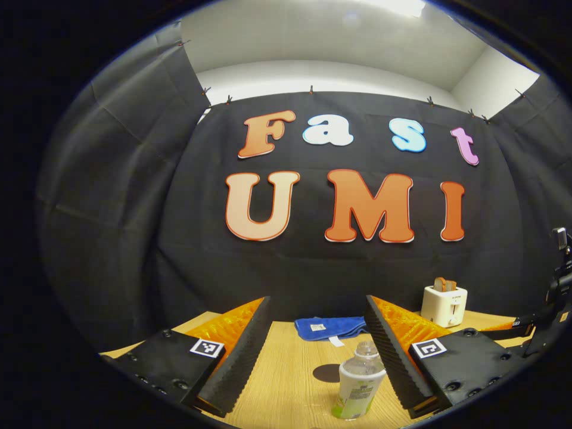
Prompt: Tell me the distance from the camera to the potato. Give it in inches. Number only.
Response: not in this picture

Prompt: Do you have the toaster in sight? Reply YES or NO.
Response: YES

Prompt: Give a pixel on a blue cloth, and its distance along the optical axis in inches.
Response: (329,328), 20.1 inches

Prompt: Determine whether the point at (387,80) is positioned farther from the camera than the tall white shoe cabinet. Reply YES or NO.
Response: no tall white shoe cabinet in this image

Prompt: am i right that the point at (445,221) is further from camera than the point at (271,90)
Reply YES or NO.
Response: NO

